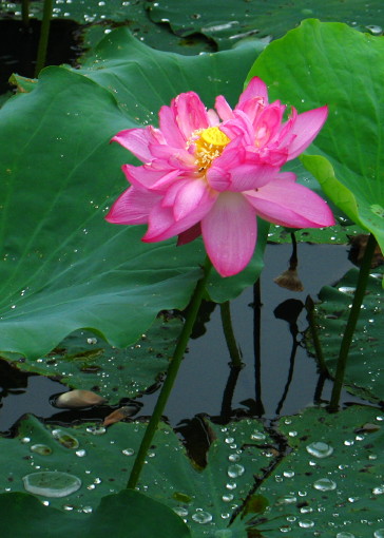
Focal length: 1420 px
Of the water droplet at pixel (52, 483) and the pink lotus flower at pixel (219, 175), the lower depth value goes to the pink lotus flower.
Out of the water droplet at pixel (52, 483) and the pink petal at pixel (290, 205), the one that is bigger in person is the pink petal.
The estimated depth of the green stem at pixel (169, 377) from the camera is 143cm.
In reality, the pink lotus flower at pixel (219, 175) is 19cm wide.
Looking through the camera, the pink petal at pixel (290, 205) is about 133cm away.
